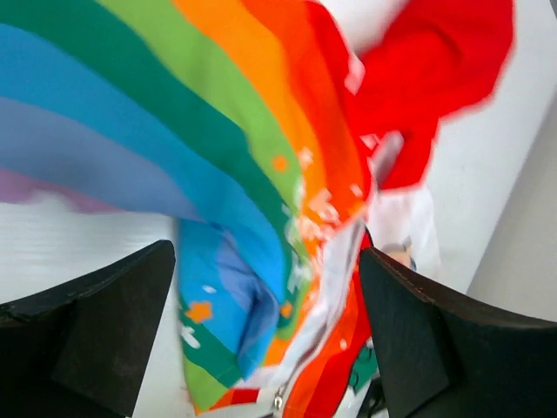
The white zipper teeth at [283, 392] lies roughly fifteen inches from the fingertips.
